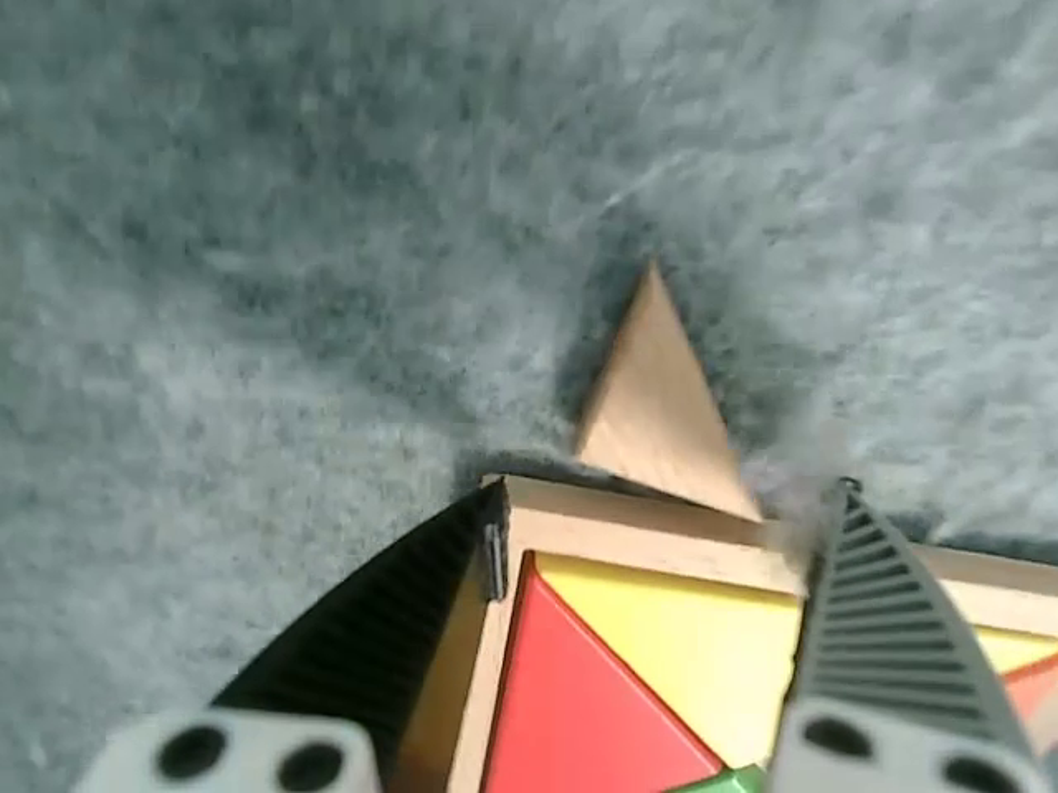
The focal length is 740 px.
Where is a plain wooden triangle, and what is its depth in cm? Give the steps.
Pixel: (655, 405)
Edges: (576, 445), (707, 390)
Size in pixels = sqrt((707 - 576)^2 + (445 - 390)^2) = 142 px
Physical size: about 2.5 cm
Distance = focal length * physical size / size in pixels = 740 * 2.5 / 142 = 13.0 cm
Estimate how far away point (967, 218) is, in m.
0.118
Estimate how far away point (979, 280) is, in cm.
12.2
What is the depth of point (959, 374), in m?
0.130
